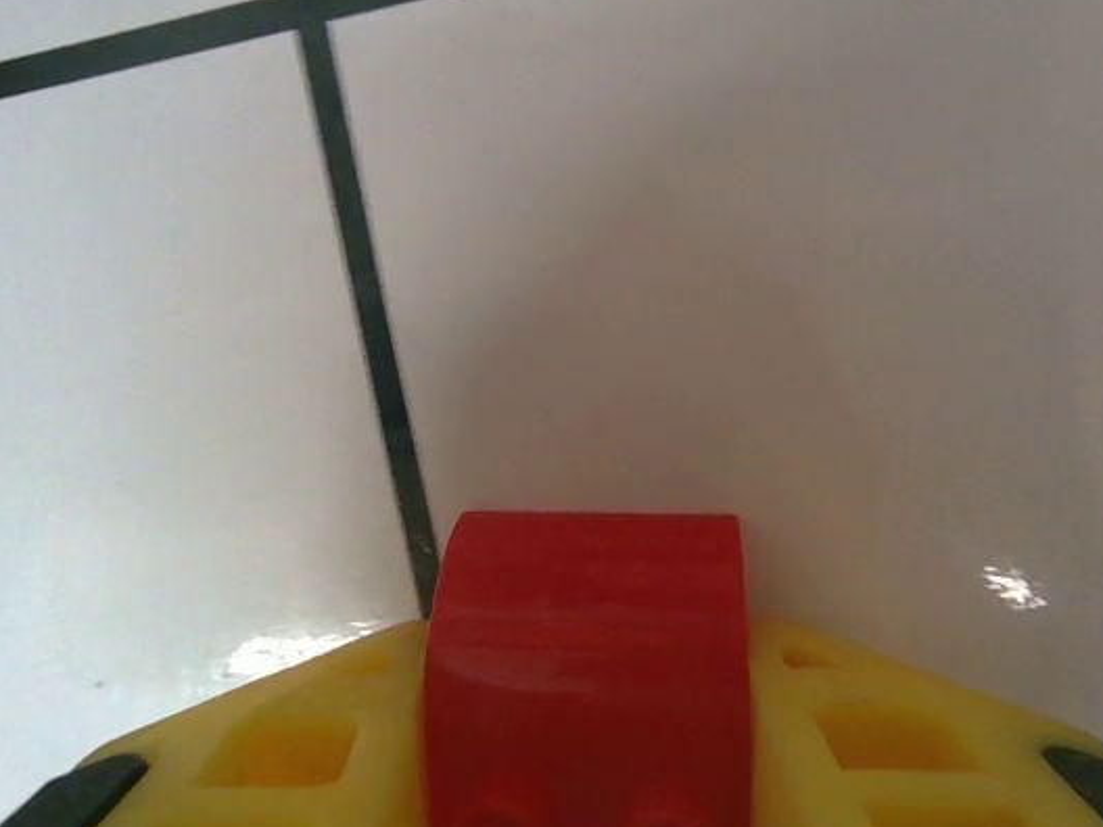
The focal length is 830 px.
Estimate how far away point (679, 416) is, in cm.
9.0
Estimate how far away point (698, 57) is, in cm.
8.4
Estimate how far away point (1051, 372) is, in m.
0.084
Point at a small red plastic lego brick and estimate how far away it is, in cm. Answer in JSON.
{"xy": [588, 694], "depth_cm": 7.2}
